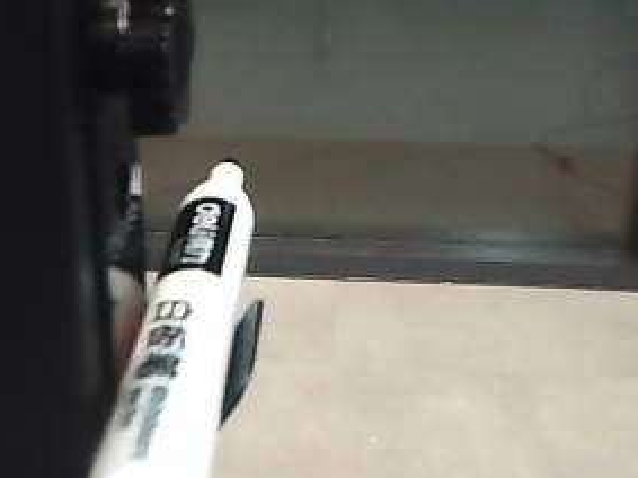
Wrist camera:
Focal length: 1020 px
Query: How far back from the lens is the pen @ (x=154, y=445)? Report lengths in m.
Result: 0.12
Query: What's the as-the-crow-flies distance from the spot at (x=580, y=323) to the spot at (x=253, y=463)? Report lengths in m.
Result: 0.75
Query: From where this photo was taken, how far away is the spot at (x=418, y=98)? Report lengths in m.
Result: 1.83
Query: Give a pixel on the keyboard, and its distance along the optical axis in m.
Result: no keyboard in view
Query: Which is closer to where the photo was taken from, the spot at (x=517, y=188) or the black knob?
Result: black knob
